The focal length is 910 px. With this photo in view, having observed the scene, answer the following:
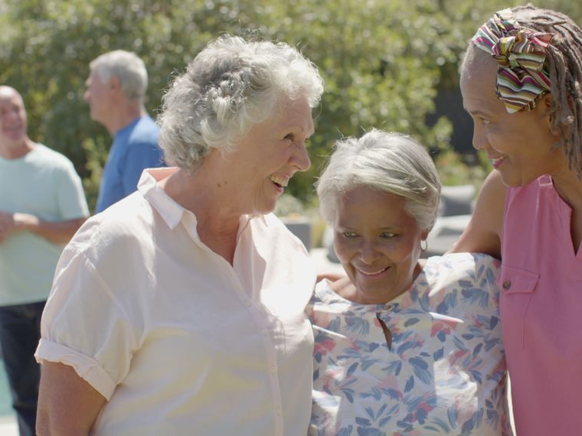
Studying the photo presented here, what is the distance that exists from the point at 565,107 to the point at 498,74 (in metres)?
0.16

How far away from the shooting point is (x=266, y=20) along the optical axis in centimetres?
1311

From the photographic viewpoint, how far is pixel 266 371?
2.14m

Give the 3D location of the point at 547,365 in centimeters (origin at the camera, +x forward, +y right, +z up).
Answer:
(207, 59, -34)

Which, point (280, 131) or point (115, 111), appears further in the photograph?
point (115, 111)

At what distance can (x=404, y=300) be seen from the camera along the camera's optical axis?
2.39 m

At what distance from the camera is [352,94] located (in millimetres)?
13165

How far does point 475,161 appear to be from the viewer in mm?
18941

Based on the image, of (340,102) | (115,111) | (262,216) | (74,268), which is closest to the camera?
(74,268)

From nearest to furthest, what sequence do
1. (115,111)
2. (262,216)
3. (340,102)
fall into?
(262,216), (115,111), (340,102)

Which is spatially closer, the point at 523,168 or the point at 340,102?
the point at 523,168

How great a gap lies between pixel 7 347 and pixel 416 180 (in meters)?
3.07

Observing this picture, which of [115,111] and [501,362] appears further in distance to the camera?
[115,111]

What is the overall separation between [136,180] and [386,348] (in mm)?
2493

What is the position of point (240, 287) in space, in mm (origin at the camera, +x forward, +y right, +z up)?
(2181, -121, -165)

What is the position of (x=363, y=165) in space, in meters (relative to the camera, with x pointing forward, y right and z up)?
(2.38, 0.19, 0.14)

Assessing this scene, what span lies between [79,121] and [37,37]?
146cm

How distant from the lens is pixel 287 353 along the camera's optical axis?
2193 millimetres

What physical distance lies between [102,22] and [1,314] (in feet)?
29.1

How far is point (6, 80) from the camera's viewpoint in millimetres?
14143

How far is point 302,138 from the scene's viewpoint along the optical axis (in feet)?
7.32

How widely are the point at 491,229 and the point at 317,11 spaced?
1177 cm

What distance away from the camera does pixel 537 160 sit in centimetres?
201
